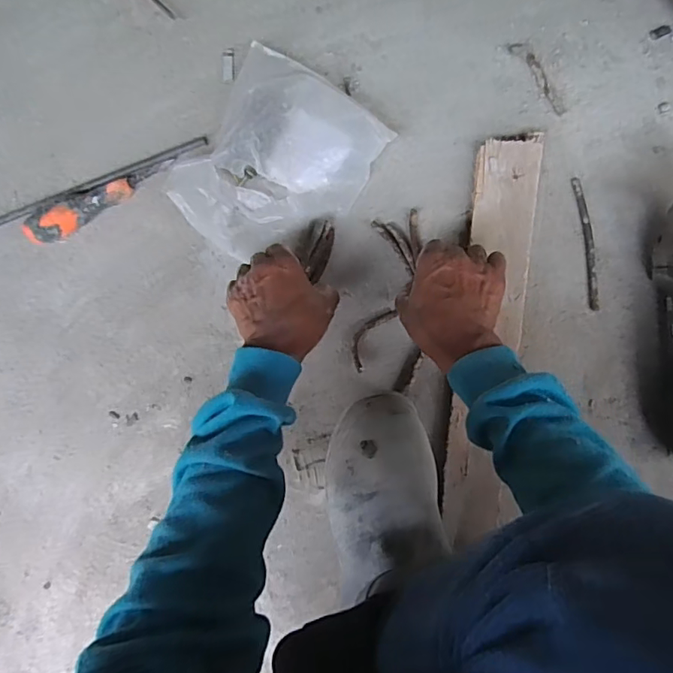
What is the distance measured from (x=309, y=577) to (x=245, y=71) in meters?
0.519

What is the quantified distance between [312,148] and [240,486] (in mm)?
326

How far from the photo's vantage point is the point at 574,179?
495 millimetres

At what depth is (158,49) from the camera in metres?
0.528

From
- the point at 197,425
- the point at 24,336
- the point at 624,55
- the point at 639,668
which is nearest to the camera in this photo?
the point at 639,668

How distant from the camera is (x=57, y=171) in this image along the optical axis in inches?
21.59

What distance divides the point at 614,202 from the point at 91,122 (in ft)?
1.788

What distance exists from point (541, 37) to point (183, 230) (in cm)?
41.0

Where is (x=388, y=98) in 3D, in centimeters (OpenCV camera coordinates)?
(5.4, -24.4, 50.9)

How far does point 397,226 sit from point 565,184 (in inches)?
6.71

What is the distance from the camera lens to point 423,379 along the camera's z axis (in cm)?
52.5

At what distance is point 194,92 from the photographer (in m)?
0.528

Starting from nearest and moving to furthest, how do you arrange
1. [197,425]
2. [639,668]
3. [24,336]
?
1. [639,668]
2. [197,425]
3. [24,336]

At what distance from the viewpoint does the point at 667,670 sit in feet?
0.392

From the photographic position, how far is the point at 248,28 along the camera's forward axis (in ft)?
1.700

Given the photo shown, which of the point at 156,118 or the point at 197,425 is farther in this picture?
the point at 156,118

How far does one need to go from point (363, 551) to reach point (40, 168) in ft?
1.665

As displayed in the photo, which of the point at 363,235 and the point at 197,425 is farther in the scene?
the point at 363,235

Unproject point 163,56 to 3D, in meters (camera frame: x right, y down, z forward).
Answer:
(-0.180, -0.294, 0.528)

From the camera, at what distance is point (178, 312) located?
55.0 cm

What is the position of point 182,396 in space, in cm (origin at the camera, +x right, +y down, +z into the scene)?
(-16.0, 6.0, 55.4)

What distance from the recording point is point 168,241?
54.5 cm
